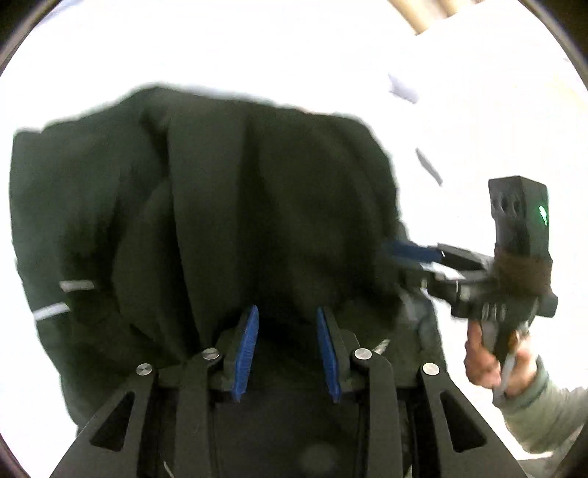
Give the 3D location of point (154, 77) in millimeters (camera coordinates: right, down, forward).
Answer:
(-170, -217, 184)

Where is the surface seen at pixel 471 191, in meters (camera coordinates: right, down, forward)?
(0.765, -0.247, 0.709)

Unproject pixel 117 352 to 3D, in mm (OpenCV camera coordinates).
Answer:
(-118, 70, 111)

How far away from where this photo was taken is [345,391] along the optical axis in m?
0.06

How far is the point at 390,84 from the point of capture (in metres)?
0.61

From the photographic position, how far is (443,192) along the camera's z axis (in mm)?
655

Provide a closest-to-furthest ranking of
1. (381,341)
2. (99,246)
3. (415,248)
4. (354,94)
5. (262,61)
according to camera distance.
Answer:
(99,246), (415,248), (381,341), (262,61), (354,94)

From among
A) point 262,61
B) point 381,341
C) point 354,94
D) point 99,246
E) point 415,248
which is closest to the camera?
point 99,246

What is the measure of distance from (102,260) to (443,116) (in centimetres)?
114.5

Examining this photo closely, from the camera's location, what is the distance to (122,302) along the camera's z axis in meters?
0.12

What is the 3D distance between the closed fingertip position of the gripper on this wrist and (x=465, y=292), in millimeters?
122

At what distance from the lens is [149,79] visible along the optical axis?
18.0 cm

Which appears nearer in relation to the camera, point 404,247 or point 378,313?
point 404,247

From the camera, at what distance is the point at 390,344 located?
0.27 m

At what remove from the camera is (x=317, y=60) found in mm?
427

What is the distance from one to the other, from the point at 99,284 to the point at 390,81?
95.5cm

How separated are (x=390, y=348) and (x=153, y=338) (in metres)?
0.28

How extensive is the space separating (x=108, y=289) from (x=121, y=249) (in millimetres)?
30

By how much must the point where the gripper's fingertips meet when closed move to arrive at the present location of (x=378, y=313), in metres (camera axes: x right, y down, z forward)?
(0.117, 0.049, 0.145)

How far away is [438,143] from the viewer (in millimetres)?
756

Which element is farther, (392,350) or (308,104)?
(308,104)

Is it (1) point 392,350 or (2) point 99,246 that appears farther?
(1) point 392,350

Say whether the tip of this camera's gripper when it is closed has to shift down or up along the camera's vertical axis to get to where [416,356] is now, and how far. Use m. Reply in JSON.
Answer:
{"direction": "down", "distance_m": 0.138}

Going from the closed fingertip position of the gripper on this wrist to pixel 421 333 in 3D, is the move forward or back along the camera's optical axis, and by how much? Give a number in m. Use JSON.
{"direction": "forward", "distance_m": 0.190}

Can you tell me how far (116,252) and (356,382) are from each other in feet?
0.54

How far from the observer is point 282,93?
1.032ft

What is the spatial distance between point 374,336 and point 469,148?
0.93 metres
